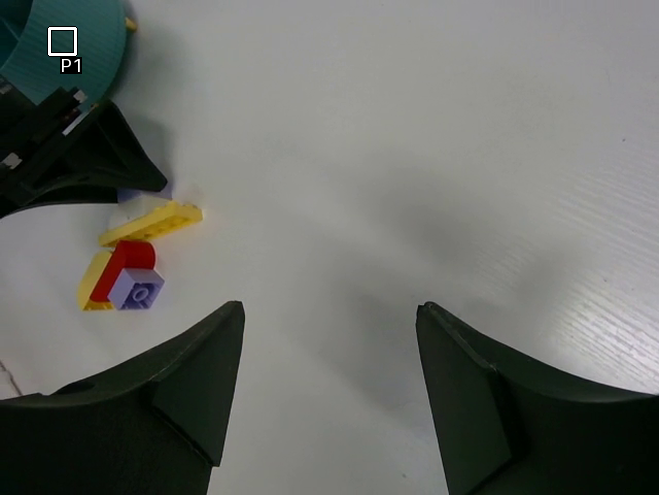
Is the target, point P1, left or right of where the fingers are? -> left
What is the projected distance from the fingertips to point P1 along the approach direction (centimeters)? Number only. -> 27.7
